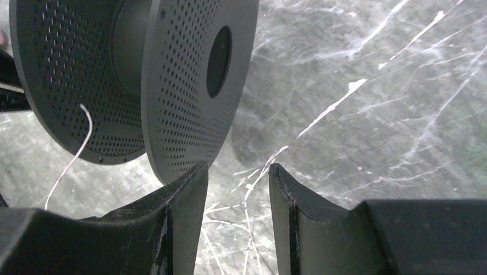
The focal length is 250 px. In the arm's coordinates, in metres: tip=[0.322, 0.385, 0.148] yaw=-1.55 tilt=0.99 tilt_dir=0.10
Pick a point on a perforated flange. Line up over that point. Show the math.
Perforated flange: pixel (190, 104)
Where the gripper would land: (258, 166)
Error right in the picture ≈ -0.027 m
Error up in the picture ≈ 0.037 m
Picture right, in the arm's axes = (cos(yaw), sin(yaw)) = (cos(-1.55), sin(-1.55)) = (0.021, -1.000)
Picture up, in the arm's axes = (-sin(yaw), cos(yaw)) = (1.000, 0.021)
Move = error right × picture right + error up × picture up = -0.027 × (0.021, -1.000) + 0.037 × (1.000, 0.021) = (0.036, 0.028) m
Target = tip + move = (0.322, 0.385) + (0.036, 0.028) = (0.358, 0.413) m
Distance to move = √(0.036² + 0.028²) = 0.046 m
Lined up before the move (within 0.02 m)? 0.046 ≥ 0.02, so no
